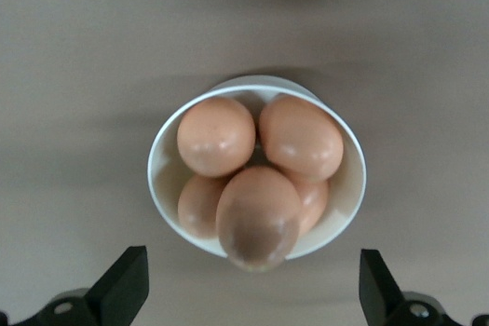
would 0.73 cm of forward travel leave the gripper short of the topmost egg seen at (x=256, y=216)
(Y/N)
Y
